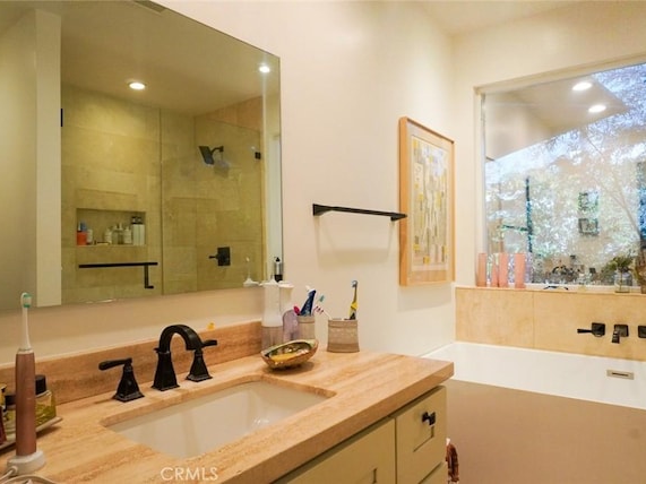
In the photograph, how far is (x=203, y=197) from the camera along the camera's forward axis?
4.40 feet

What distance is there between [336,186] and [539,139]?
1884mm

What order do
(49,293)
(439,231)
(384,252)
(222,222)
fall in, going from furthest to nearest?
(439,231) > (384,252) > (222,222) > (49,293)

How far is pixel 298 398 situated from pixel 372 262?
1.08 meters

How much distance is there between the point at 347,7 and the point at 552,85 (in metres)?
1.72

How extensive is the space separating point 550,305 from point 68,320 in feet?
8.89

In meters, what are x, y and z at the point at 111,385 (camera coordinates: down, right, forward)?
(0.35, -0.51, 1.05)

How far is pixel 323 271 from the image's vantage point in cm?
180

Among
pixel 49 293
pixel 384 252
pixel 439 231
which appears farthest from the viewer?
pixel 439 231

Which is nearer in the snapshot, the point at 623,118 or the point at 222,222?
the point at 222,222

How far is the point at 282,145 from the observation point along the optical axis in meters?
1.60

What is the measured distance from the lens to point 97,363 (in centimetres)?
103

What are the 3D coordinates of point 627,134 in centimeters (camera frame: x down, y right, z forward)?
(-66, 187, 273)

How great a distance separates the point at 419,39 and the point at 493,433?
221 centimetres

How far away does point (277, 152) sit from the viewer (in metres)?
1.58

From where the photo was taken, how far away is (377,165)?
2.19m

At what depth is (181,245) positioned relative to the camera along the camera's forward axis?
127 centimetres

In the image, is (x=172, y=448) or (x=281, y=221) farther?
(x=281, y=221)

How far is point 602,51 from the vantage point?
2660 mm

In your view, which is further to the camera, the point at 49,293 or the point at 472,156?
the point at 472,156

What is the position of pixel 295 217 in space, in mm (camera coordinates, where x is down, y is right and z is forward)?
(-92, -103, 1656)

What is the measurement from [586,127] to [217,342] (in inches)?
109

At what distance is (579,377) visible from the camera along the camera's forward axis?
2587 mm
